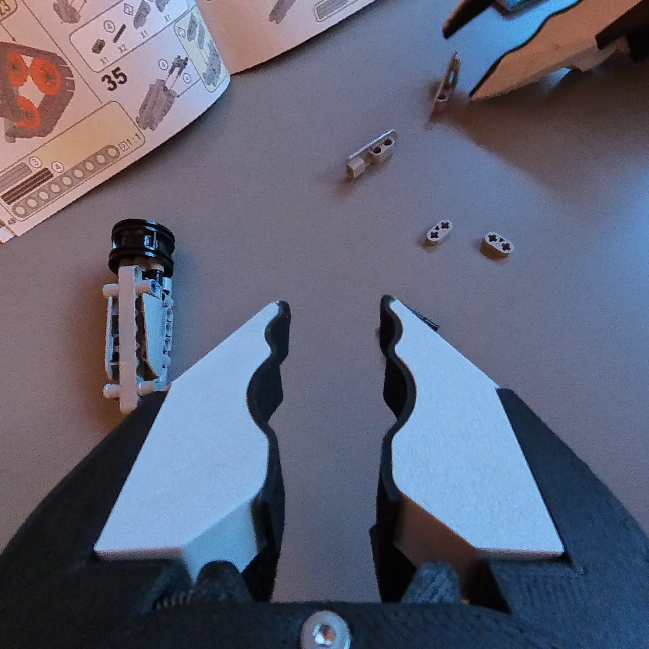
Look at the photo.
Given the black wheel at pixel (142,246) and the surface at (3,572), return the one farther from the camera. black wheel at pixel (142,246)
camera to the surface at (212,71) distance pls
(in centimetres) 26.9
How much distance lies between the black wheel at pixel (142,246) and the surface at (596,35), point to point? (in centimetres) 24.1
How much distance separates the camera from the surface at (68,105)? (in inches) 9.5
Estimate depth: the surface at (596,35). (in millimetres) 205
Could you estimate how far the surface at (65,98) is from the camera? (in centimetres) 23.9
